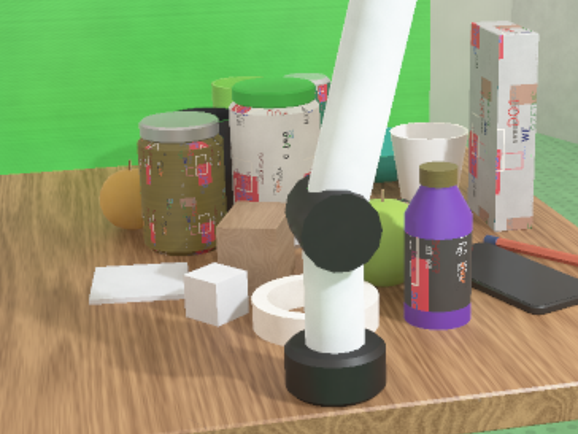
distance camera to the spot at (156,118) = 44 in.
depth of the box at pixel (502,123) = 44 in.
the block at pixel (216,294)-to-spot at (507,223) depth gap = 8 in.
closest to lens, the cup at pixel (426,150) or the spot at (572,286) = The spot at (572,286).
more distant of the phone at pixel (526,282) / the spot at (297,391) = The phone at pixel (526,282).
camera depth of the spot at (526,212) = 46 in.
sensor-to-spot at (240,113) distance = 43 in.
